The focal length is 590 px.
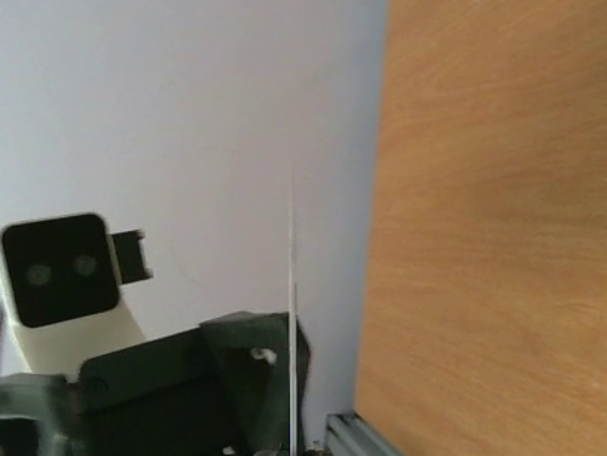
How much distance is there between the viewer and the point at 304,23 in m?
0.73

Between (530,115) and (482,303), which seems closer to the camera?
(530,115)

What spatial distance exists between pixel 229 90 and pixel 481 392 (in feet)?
1.50

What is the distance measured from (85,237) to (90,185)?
458mm

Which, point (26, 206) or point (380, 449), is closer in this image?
point (380, 449)

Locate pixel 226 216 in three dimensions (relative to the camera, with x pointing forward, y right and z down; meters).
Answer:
(0.704, -0.092, -0.012)

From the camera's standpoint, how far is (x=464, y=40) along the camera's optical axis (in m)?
0.49

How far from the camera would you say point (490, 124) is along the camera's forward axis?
444 millimetres

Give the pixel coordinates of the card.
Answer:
[293,324]

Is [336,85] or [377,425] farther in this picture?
[336,85]

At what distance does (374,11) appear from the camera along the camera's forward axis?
74.6 cm

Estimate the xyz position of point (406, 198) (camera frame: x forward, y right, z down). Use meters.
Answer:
(0.576, 0.100, -0.027)

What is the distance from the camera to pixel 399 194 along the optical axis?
0.60m

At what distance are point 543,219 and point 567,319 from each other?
0.07 metres

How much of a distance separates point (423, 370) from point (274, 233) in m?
0.28

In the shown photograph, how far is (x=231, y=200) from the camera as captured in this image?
0.71 meters

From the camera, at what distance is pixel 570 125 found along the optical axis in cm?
35.7

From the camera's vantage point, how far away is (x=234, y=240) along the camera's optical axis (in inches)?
27.82
